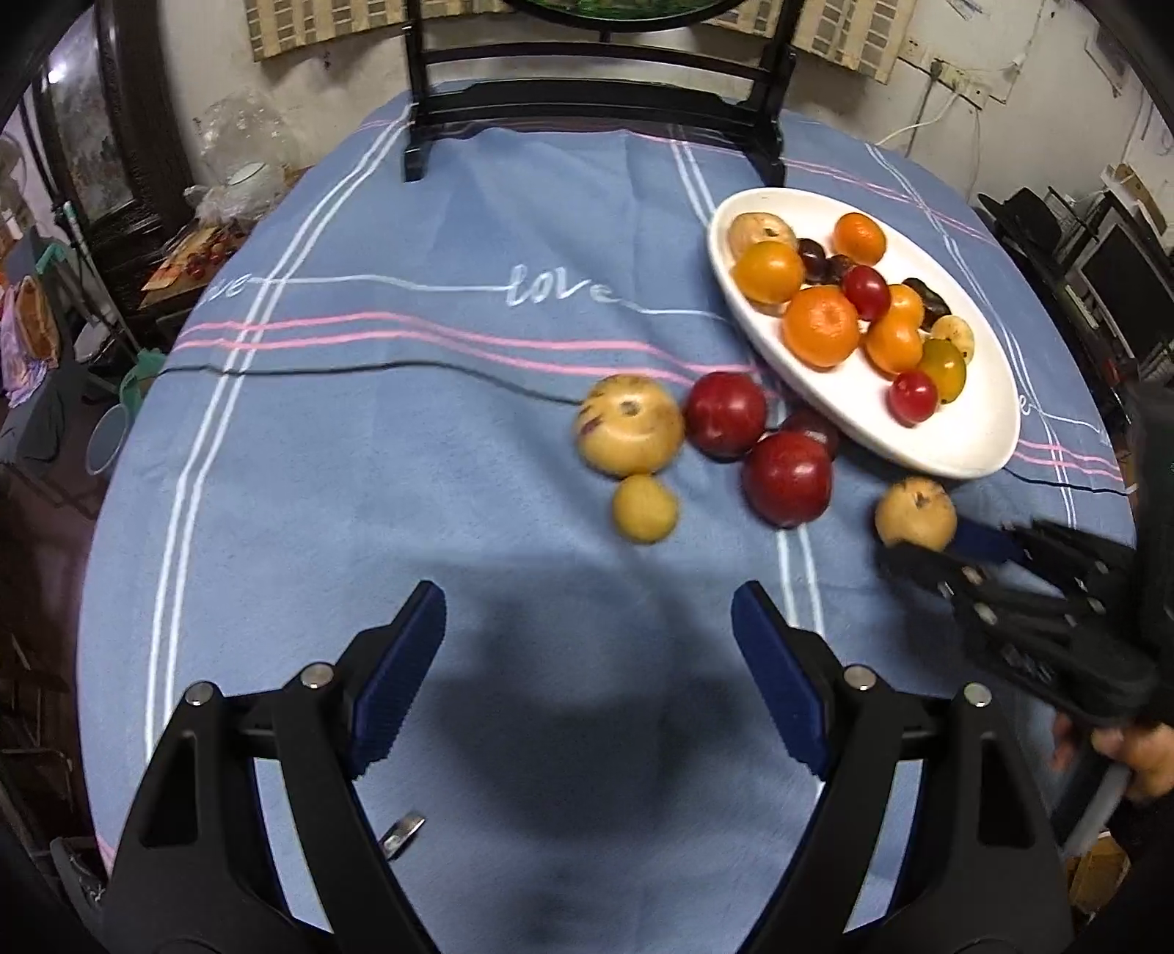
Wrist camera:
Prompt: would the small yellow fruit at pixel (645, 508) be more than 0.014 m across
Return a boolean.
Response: true

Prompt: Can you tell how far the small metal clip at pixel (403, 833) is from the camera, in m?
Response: approximately 0.120 m

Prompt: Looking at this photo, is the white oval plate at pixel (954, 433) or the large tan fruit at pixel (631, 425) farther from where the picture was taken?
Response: the white oval plate

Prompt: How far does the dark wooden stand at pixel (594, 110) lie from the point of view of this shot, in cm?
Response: approximately 33.5 cm

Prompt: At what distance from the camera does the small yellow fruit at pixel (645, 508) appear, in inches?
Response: approximately 6.8 in

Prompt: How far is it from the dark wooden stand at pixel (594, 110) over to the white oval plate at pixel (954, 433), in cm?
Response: approximately 41.0 cm

